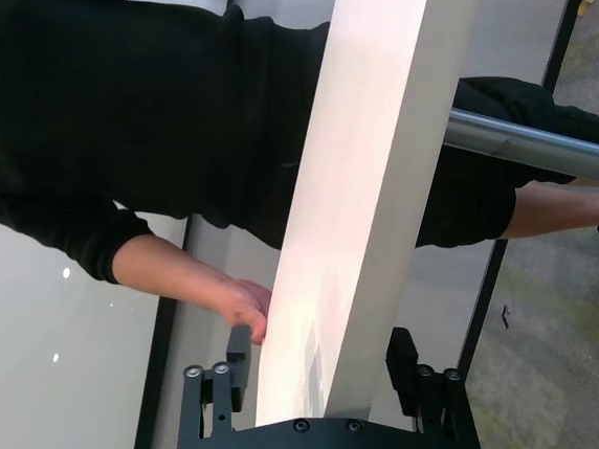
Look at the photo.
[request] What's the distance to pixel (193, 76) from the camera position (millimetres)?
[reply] 585
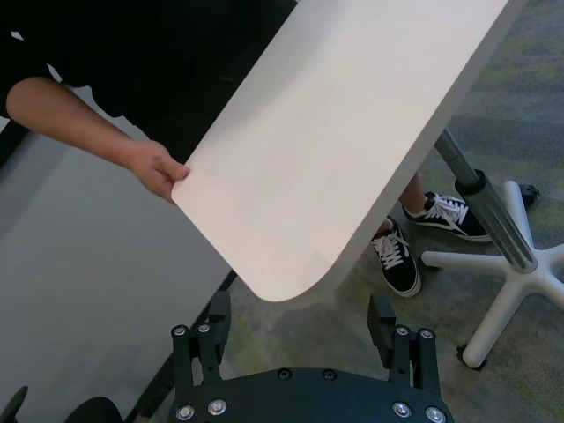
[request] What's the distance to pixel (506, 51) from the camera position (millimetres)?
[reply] 1226
